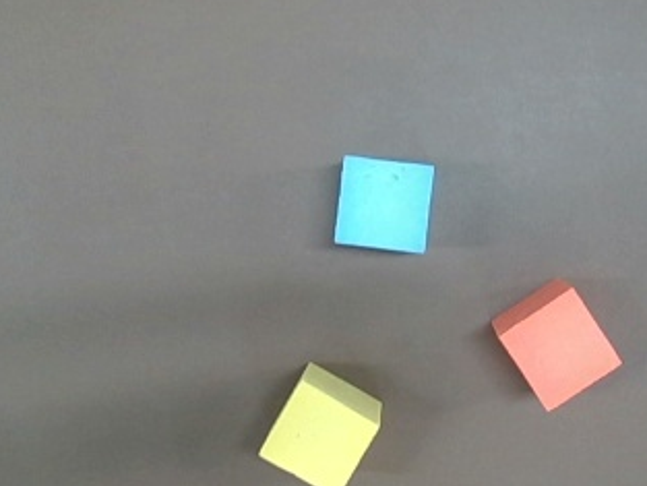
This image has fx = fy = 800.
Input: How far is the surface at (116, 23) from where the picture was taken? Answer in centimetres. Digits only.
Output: 59.7
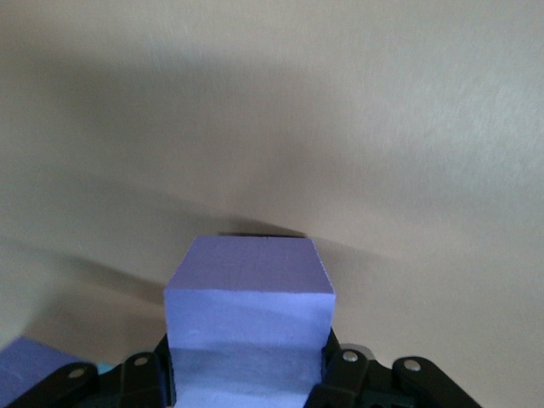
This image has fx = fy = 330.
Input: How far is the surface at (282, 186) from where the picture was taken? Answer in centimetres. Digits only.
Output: 17.0
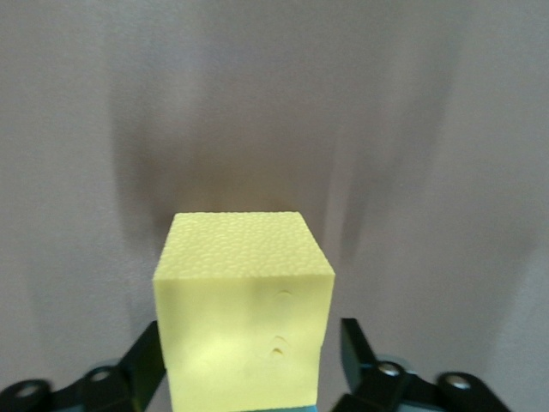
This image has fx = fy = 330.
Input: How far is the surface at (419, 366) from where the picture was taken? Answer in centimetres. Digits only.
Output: 22.2
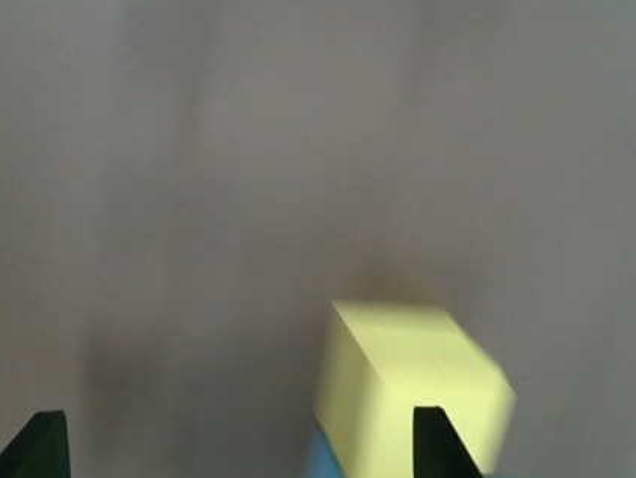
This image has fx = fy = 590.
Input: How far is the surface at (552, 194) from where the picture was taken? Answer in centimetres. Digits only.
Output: 30.2
